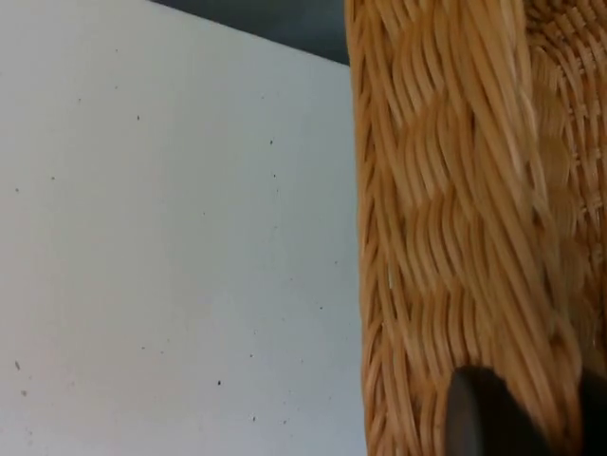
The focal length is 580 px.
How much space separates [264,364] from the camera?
0.31 m

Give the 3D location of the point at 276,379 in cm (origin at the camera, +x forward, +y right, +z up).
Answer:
(31.6, -1.7, -7.6)

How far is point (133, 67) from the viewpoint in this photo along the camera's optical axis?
0.29m

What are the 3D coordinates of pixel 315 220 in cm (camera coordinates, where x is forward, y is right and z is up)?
(35.2, 0.5, 1.1)

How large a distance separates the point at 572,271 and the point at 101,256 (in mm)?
194

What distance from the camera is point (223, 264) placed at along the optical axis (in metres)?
0.30

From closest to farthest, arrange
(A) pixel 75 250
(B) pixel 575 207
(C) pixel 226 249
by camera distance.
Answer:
(B) pixel 575 207 → (A) pixel 75 250 → (C) pixel 226 249

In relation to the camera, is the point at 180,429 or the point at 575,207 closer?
the point at 575,207

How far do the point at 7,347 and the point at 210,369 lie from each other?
9.4cm

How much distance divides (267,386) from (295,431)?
0.03m

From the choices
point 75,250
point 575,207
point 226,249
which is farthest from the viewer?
point 226,249

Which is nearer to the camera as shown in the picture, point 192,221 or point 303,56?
point 192,221

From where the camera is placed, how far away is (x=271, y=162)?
33.5cm

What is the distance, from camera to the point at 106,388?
0.26 metres

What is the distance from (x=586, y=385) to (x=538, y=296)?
18mm

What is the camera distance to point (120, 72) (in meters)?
0.28

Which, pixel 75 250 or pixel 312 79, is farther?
pixel 312 79

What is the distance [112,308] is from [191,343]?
4.3cm

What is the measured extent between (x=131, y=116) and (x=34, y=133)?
4.6 cm

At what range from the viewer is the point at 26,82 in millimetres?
251

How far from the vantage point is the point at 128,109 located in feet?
0.92

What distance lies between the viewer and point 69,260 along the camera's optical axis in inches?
9.93

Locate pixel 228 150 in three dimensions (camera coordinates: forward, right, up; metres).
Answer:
(0.316, -0.043, 0.048)
